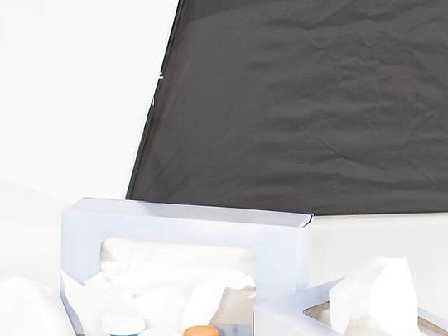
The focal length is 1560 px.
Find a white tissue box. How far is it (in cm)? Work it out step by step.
Pixel: (196, 231)
Opposite edges: (60, 228), (309, 256)
Size in pixels = √((309 - 60)² + (256 - 228)²) = 251 px
Real size ≈ 25.8 cm
Depth = focal length × real size / size in pixels = 1560 × 25.8 / 251 = 160.4 cm
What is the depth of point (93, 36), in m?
1.87
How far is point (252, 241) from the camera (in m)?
1.58
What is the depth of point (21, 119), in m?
1.87
